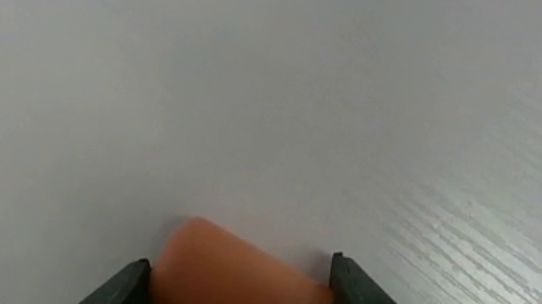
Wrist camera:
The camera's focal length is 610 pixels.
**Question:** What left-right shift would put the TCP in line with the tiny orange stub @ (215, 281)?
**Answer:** Approximately 5 millimeters left.

